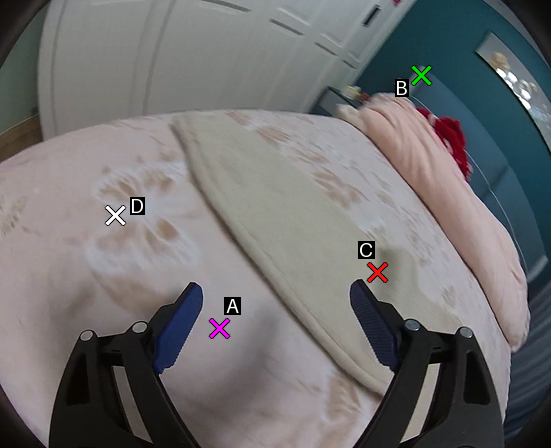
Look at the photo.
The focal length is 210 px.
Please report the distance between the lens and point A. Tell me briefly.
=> Estimated at 12.3 centimeters.
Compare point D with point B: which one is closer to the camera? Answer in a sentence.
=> Point D sits closer.
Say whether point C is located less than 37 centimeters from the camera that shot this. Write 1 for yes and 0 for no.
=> 1
